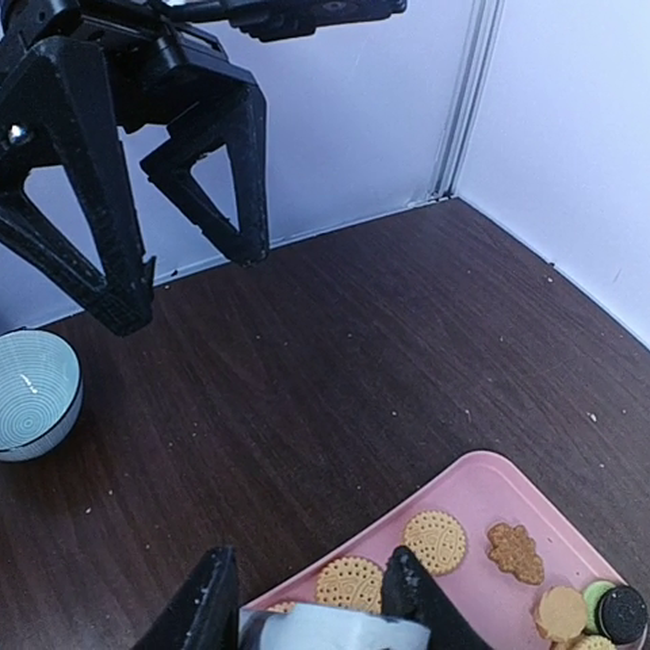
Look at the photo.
Input: If the left side of the image is trimmed away right up to the gripper, is the round golden cookie seen at (435, 535) removed?
Output: no
Input: To make the round golden cookie seen at (435, 535)'s bounding box enclose the black cookie seen at (622, 610) as well, do you extend it on the left or right side?
Output: right
Input: Which half of the photo, left or right, would you crop off to keep the part of the pink tray seen at (482, 488)?
Output: left
